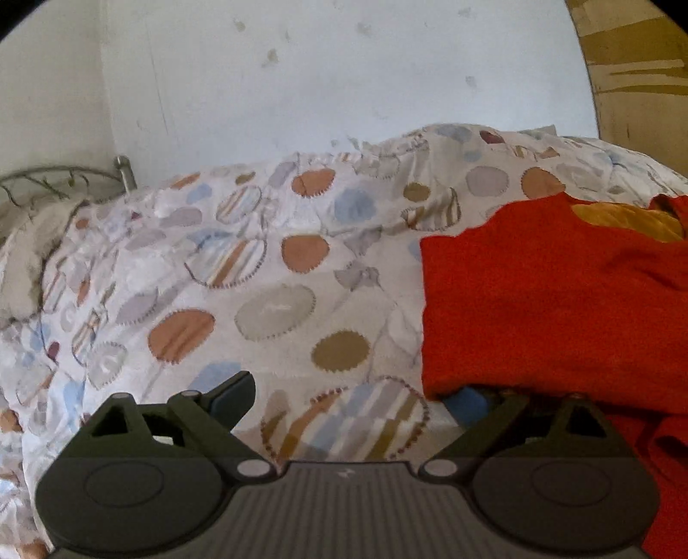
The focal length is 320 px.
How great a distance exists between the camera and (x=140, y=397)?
0.203m

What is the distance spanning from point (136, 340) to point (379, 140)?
3.919ft

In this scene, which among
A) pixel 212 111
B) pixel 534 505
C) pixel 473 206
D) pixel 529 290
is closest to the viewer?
pixel 534 505

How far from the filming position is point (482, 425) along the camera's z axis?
7.7 cm

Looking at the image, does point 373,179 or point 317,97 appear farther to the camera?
point 317,97

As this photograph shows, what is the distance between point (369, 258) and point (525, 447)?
24.9cm

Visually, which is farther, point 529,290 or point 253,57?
point 253,57

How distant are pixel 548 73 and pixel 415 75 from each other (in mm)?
597

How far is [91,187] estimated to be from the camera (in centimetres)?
108.1

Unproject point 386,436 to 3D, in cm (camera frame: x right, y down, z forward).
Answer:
(1.8, 6.4, 13.7)

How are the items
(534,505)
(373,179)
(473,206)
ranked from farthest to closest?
(373,179) → (473,206) → (534,505)

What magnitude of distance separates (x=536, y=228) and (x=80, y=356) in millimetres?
465

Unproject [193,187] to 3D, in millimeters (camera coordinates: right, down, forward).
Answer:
(-277, -200, 503)

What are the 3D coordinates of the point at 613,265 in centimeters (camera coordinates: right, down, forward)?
(18.5, -2.3, 16.3)

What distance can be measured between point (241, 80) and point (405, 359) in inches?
56.02

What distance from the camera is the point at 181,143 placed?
124.8 centimetres

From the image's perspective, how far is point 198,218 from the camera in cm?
43.6

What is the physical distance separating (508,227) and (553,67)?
52.76 inches

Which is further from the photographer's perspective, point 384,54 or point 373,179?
point 384,54

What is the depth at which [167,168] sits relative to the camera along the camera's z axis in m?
1.315

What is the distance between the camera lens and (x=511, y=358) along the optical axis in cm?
12.5

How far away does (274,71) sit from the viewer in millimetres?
1064

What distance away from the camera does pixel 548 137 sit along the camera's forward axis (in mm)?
456
